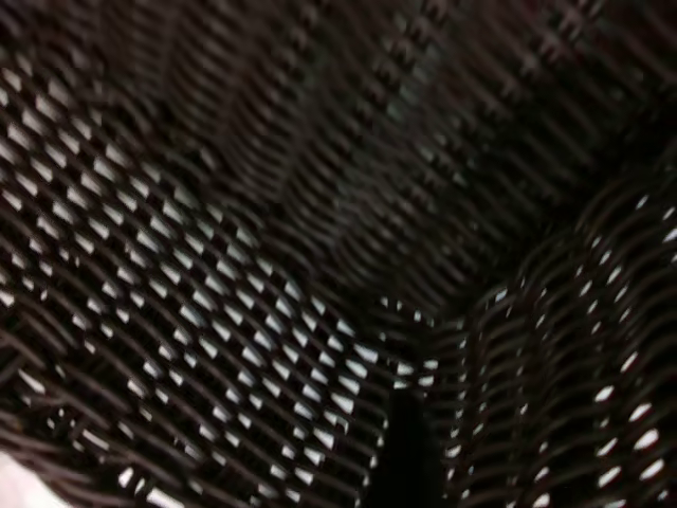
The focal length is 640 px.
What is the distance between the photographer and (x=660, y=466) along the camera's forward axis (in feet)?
0.42
